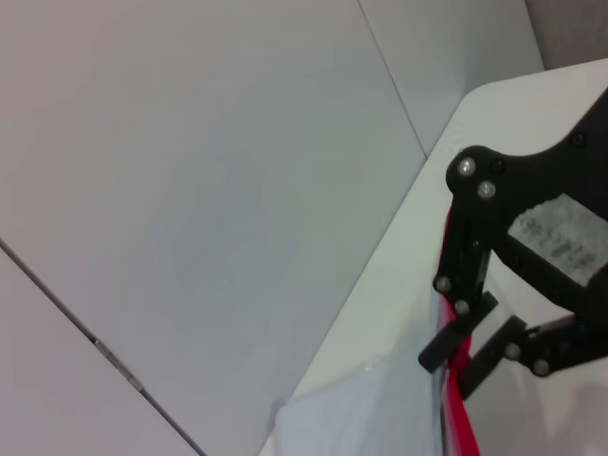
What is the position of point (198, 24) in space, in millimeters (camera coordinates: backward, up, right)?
(-432, 142, -73)

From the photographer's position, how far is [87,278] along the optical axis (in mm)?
363

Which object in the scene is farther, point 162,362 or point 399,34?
point 399,34

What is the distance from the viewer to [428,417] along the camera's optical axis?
16.11 inches

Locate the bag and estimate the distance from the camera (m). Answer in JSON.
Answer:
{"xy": [362, 425], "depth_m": 0.435}

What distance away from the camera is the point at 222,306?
17.46 inches

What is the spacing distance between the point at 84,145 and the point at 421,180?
0.38m

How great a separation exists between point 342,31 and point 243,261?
9.43 inches

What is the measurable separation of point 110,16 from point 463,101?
0.46 metres

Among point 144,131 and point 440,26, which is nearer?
point 144,131

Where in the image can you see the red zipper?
[465, 429]

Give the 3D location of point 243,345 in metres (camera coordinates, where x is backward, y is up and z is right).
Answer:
(-0.457, -0.088, -0.046)

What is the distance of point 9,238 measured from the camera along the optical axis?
33.0 centimetres

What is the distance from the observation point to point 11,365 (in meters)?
0.33

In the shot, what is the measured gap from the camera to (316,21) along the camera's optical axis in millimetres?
531

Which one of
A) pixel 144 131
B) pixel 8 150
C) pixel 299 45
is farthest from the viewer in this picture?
pixel 299 45

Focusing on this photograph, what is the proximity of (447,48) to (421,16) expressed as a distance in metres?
0.06

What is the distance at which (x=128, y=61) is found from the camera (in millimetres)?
388

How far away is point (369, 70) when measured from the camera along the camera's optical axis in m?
0.59
